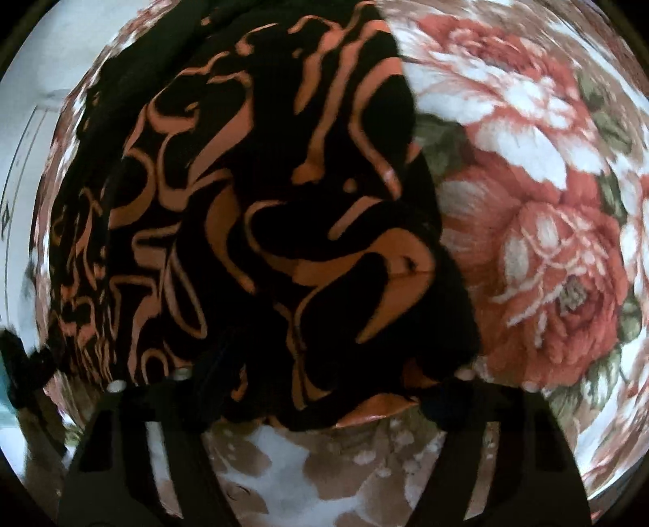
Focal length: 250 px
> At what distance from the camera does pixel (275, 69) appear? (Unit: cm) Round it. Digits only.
12
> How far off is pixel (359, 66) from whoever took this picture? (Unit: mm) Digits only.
105
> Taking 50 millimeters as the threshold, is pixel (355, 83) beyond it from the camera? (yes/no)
yes
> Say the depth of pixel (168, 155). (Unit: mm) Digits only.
138
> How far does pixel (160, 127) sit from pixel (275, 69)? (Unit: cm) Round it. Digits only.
10
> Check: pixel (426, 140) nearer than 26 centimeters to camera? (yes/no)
yes
